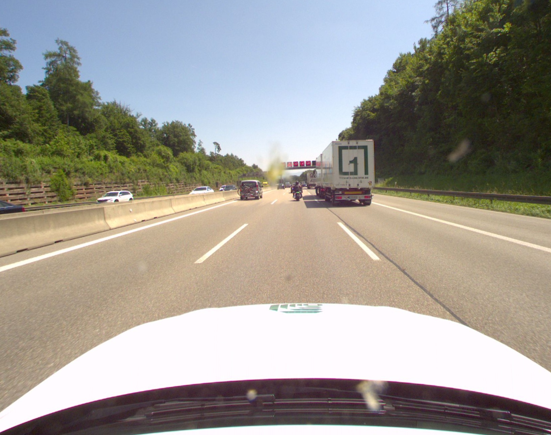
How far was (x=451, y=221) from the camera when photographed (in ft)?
38.1

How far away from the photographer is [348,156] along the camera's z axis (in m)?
19.0

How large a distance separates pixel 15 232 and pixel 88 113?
78879 millimetres

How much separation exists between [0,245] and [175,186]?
7510cm

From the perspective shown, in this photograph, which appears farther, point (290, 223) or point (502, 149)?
point (502, 149)

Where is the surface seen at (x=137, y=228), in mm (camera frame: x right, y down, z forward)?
(-4954, 327, 12194)

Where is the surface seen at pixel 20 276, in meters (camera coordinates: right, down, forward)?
(-4.37, 0.97, 6.03)

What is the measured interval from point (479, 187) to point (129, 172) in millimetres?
55725

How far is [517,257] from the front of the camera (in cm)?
620

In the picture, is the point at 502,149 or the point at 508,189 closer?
the point at 508,189

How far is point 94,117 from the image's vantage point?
78787 millimetres

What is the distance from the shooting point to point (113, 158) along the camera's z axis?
55.7m

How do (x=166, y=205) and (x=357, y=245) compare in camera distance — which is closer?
(x=357, y=245)

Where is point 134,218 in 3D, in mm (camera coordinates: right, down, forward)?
(-5598, -20, 13517)

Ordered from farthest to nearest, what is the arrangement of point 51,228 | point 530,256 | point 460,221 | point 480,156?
1. point 480,156
2. point 460,221
3. point 51,228
4. point 530,256

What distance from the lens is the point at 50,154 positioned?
1695 inches

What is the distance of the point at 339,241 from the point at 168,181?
7247cm

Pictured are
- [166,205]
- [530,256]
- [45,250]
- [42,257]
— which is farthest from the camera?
[166,205]

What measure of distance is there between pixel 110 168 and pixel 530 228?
56736mm

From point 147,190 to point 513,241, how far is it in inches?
2516

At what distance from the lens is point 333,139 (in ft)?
61.8

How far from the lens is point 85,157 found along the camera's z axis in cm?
4965

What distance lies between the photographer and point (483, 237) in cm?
832
